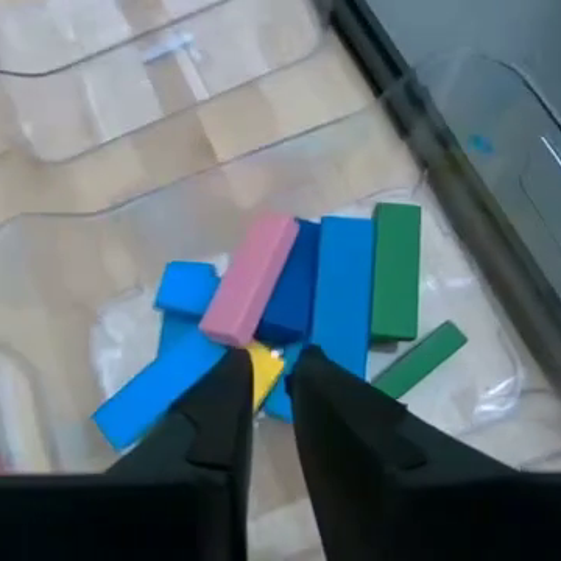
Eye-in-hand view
Q: Relative position in the image: is the green bar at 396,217 right or left of the long pink block at 229,321?
A: Right.
Q: Relative position in the image: is the green bar right or left of the yellow block at 268,365?
A: Right.
Q: In terms of width, is the long pink block at 229,321 smaller than 55mm? True or false?
A: True.
Q: To get the yellow block at 268,365 to the green bar, which way does it have to go in the frame: down or up?
A: Up.
Q: Which direction in the image, down or up, should the long pink block at 229,321 be moved toward the green bar?
A: Up.
Q: Fingers open to 57mm. Is the green bar too wide for them? True or false?
A: False.
